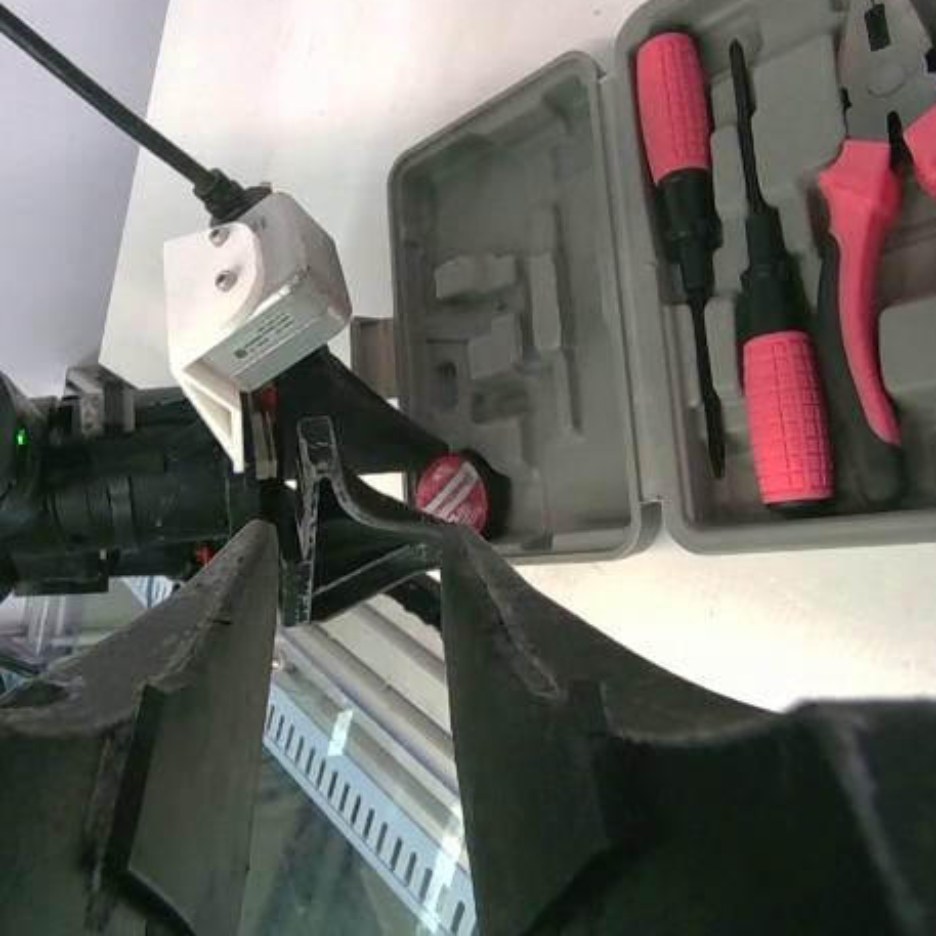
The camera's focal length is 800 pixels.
> When the case at 545,332 is moved to the bedded pliers at 904,125, does it go right or left in the photo?
a: left b: right
b
> Would the gripper's fingertips pass the case at 545,332 on a forward move of 200mm?
a: No b: Yes
b
> I need the image direction: is the bedded pliers at 904,125 up or down from the case at 545,332 in this shot?
a: up b: down
a
